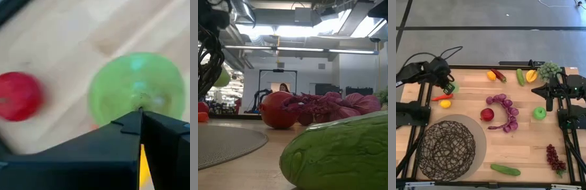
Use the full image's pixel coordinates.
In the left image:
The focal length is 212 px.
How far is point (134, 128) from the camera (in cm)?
7.4
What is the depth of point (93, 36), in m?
0.31
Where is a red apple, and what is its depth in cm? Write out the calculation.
Pixel: (14, 96)
Endpoints: (15, 72), (15, 121)
Apparent size = 121 - 72 = 49 px
True size ≈ 6.1 cm
Distance = focal length × true size / apparent size = 212 × 6.1 / 49 = 26.4 cm
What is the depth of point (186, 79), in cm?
30.8
